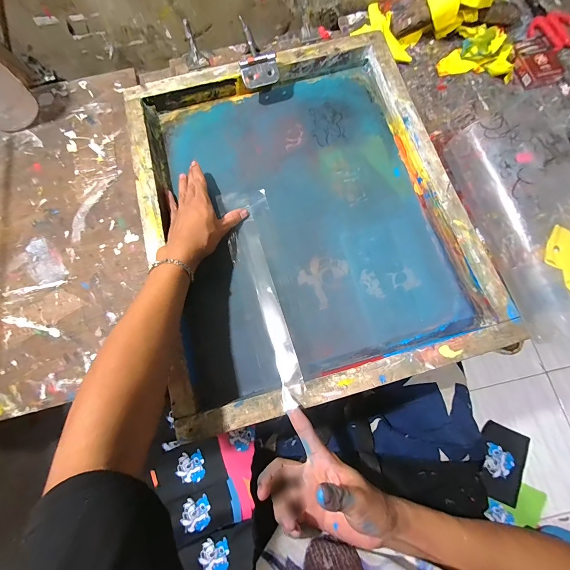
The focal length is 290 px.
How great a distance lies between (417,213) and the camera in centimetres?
46.5

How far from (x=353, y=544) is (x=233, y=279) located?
341 mm

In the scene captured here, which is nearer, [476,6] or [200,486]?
[476,6]

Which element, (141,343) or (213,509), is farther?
(213,509)

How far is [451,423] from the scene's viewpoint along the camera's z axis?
42.4 centimetres

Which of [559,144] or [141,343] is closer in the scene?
[141,343]

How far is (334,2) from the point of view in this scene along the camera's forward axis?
0.557 meters

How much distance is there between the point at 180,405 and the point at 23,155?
1.663ft

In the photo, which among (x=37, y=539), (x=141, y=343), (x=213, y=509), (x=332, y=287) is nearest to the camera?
(x=37, y=539)

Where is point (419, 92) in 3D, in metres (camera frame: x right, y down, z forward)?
(0.240, -0.345, 0.526)

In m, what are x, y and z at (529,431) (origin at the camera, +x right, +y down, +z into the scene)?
(0.775, 0.465, 0.930)

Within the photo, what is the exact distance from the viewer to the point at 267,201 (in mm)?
472

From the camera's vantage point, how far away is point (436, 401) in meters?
0.439

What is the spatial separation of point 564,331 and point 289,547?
1132mm

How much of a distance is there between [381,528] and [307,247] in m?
0.342

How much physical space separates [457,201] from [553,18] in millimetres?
453

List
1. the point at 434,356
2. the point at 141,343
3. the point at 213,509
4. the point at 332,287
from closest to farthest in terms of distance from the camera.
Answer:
1. the point at 141,343
2. the point at 434,356
3. the point at 332,287
4. the point at 213,509

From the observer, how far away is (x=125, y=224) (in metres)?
0.469

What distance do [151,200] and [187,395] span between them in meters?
0.281

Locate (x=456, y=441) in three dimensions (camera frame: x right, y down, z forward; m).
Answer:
(0.243, 0.222, 0.416)

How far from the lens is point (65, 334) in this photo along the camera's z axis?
0.424 meters

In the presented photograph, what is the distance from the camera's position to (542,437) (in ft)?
3.038

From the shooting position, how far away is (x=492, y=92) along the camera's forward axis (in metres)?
0.518
